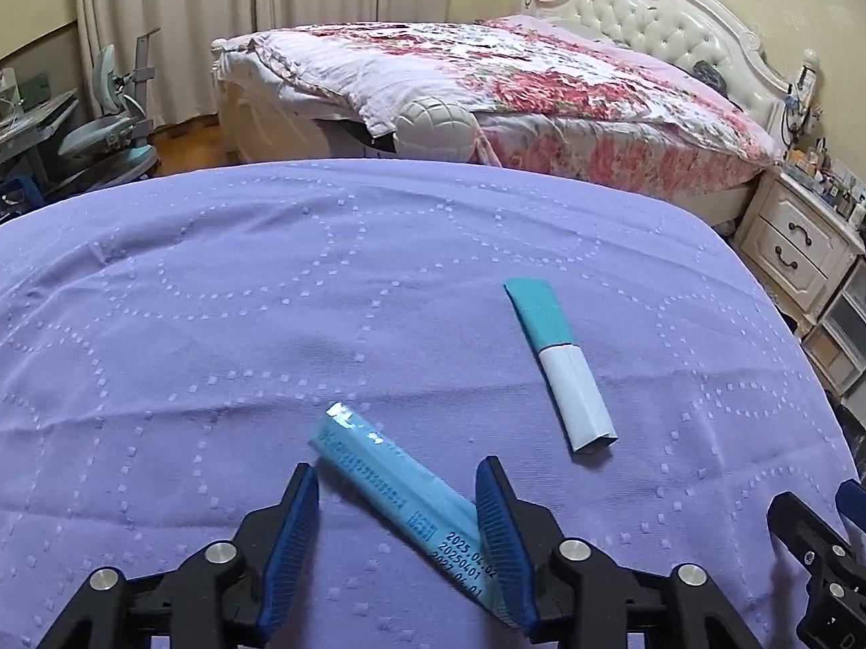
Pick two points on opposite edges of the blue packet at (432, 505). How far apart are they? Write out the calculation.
Actual size: about 2.0 cm
Edge pixels: (404, 535), (450, 487)
Size in pixels = sqrt((450 - 404)^2 + (535 - 487)^2) = 66 px
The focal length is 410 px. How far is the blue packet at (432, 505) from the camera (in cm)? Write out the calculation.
Depth = focal length * actual size / size in pixels = 410 * 2.0 / 66 = 12.4 cm
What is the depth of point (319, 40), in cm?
75.1
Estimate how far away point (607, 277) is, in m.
0.204
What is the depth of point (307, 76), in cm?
57.8
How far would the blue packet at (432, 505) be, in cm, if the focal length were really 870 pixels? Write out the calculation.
Depth = focal length * actual size / size in pixels = 870 * 2.0 / 66 = 26.4 cm
